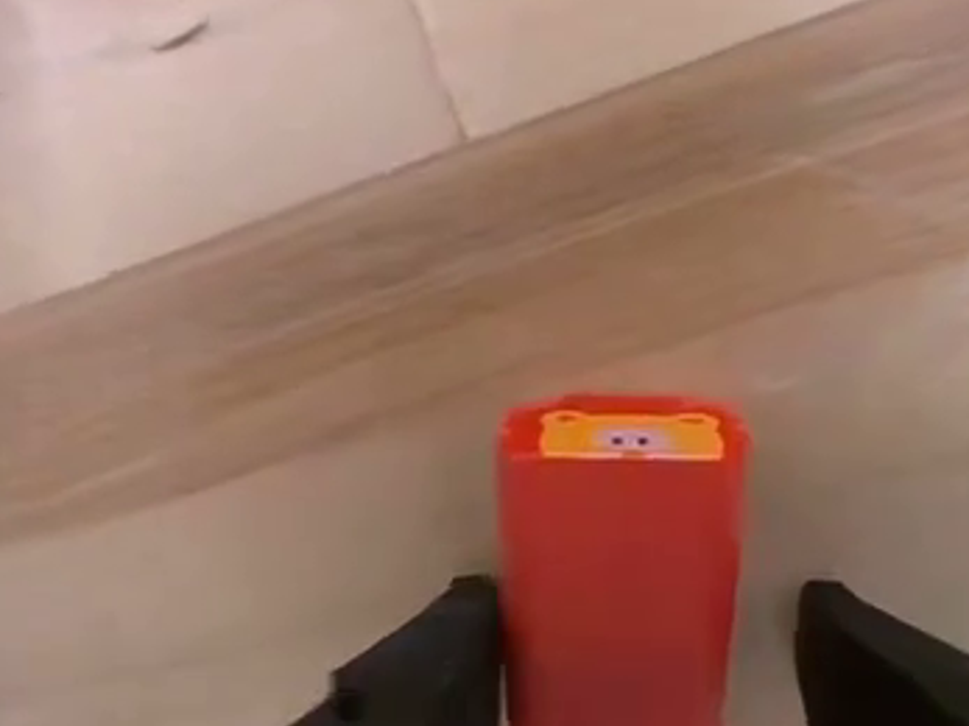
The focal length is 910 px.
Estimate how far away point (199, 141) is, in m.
0.084
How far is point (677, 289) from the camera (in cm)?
9.0
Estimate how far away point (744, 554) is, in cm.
10.4
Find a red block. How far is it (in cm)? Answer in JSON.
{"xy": [624, 464], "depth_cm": 8.3}
